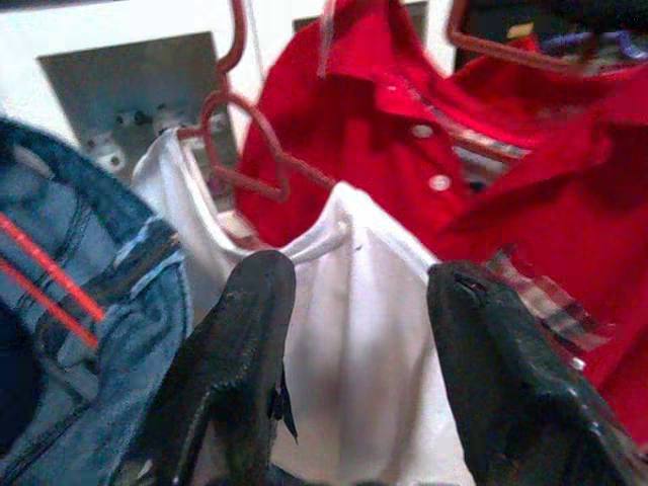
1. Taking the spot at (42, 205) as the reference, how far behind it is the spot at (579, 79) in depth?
I'd say 0.090 m.
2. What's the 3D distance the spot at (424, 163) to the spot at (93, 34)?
They're about 0.539 m apart.
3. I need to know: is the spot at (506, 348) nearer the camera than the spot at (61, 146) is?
yep
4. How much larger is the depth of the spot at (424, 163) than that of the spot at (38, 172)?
0.074 m more distance.
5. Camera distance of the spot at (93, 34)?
0.579 m or so.
